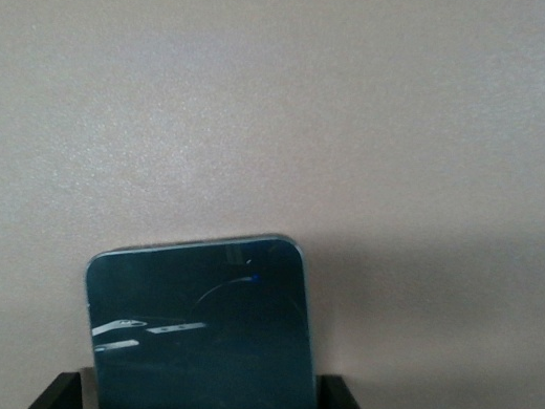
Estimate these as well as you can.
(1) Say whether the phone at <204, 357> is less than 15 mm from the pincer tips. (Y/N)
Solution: N.
